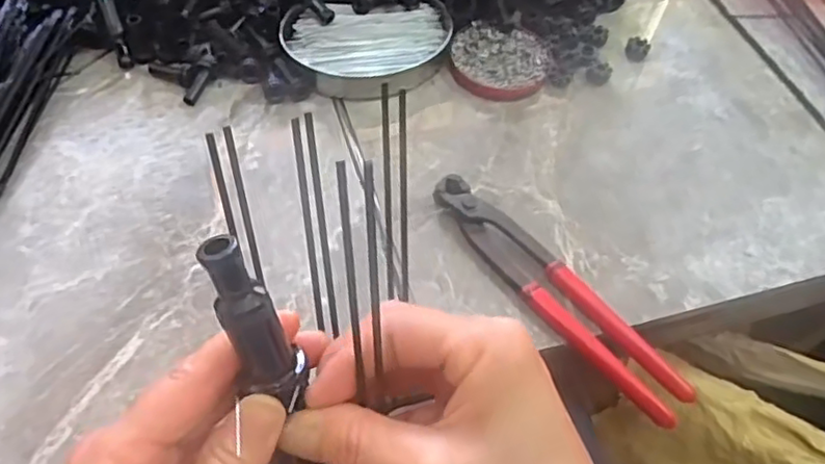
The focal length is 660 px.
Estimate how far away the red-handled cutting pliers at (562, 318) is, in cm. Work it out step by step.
Opposite edges: (435, 186), (677, 420)
Actual span across the view: about 21.3 cm
Span in pixels = sqrt((677 - 435)^2 + (420 - 186)^2) = 337 px
Depth = focal length * actual span / span in pixels = 660 * 21.3 / 337 = 41.7 cm
